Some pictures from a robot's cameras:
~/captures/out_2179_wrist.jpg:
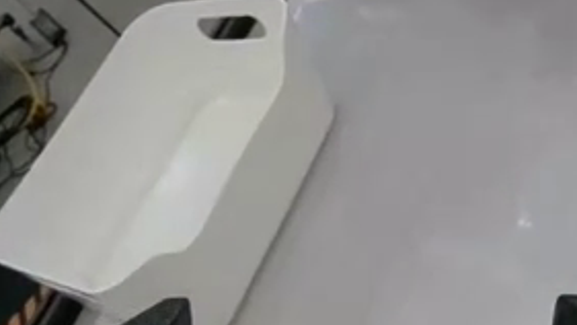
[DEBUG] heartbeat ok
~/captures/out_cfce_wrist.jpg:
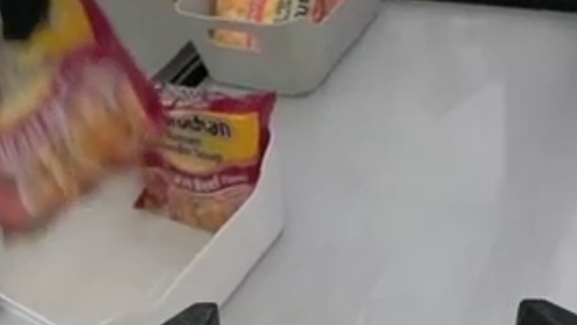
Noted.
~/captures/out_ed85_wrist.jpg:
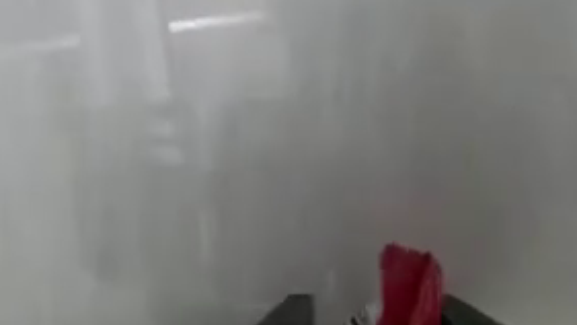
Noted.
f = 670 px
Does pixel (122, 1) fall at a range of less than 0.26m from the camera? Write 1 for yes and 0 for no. 1
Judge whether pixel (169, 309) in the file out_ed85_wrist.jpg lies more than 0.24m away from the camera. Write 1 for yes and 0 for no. 0
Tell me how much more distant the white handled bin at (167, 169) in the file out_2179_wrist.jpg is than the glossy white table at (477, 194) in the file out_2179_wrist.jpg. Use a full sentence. The additional distance from the camera to the white handled bin at (167, 169) in the file out_2179_wrist.jpg, beyond the glossy white table at (477, 194) in the file out_2179_wrist.jpg, is 0.131m.
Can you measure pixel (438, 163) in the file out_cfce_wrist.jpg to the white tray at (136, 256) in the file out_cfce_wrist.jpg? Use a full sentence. A string stretched from pixel (438, 163) in the file out_cfce_wrist.jpg to the white tray at (136, 256) in the file out_cfce_wrist.jpg would measure 0.244m.
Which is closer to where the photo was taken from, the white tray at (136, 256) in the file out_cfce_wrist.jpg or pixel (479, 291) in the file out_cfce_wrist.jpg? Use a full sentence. Comparing the white tray at (136, 256) in the file out_cfce_wrist.jpg and pixel (479, 291) in the file out_cfce_wrist.jpg, the smaller distance from the camera belongs to pixel (479, 291) in the file out_cfce_wrist.jpg.
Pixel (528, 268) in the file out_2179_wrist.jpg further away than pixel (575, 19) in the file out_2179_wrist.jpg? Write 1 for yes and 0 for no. 0
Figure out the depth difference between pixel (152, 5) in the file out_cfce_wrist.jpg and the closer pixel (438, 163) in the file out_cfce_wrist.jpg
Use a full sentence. Relative to the camera, pixel (152, 5) in the file out_cfce_wrist.jpg is deeper than pixel (438, 163) in the file out_cfce_wrist.jpg by 2.219m.
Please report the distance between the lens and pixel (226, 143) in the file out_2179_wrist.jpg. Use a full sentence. The image puts pixel (226, 143) in the file out_2179_wrist.jpg at a depth of 0.455m.
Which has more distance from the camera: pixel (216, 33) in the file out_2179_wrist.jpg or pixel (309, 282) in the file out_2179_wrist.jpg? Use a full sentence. Between pixel (309, 282) in the file out_2179_wrist.jpg and pixel (216, 33) in the file out_2179_wrist.jpg, the object deeper in the scene is pixel (216, 33) in the file out_2179_wrist.jpg.
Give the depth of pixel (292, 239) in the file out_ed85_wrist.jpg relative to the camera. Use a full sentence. The camera sees pixel (292, 239) in the file out_ed85_wrist.jpg at a depth of 0.114m.
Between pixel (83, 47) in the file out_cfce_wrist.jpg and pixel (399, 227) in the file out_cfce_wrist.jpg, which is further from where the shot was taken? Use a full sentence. Depth comparison of pixel (399, 227) in the file out_cfce_wrist.jpg and pixel (83, 47) in the file out_cfce_wrist.jpg: the farther is pixel (399, 227) in the file out_cfce_wrist.jpg.
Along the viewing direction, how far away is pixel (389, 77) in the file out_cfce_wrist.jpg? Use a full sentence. Pixel (389, 77) in the file out_cfce_wrist.jpg is at a depth of 0.618m.
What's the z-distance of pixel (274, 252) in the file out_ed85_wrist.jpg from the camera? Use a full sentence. The scene depth at pixel (274, 252) in the file out_ed85_wrist.jpg is 0.114m.
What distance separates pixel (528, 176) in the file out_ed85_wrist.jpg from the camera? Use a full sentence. The camera sees pixel (528, 176) in the file out_ed85_wrist.jpg at a depth of 0.109m.
